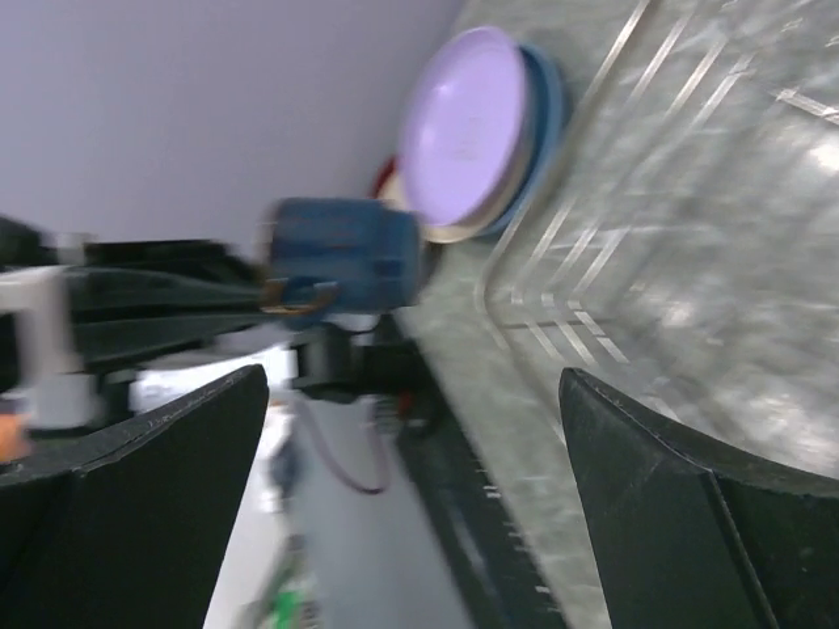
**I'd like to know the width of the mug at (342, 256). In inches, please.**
3.2 in

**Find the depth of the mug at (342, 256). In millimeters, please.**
269 mm

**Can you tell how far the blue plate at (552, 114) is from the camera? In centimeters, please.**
45.8 cm

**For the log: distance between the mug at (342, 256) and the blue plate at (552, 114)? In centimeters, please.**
28.6 cm

